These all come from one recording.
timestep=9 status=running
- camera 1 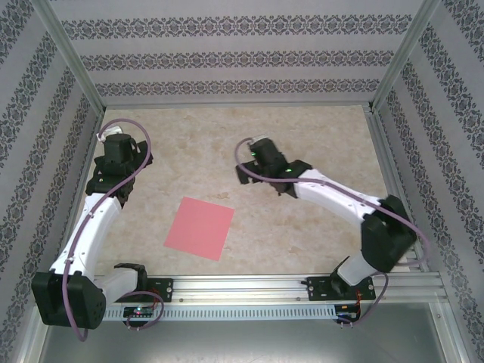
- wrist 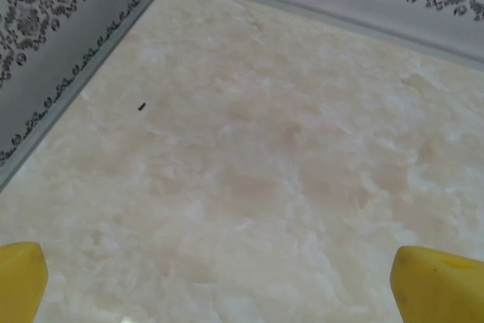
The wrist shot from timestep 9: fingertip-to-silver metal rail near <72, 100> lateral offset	Left: 17 cm
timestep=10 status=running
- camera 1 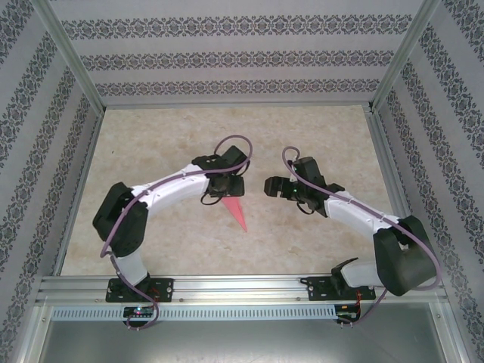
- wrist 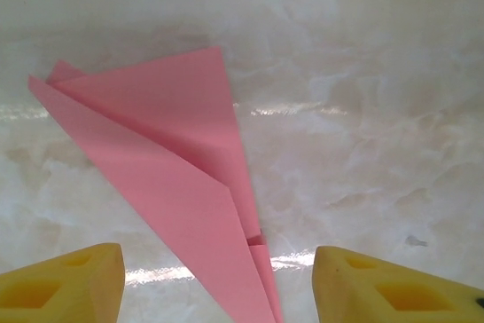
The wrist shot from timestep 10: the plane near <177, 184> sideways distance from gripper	Left: 2 cm
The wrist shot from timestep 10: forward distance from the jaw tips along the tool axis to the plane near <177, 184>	7 cm
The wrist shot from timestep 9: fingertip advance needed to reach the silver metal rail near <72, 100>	31 cm
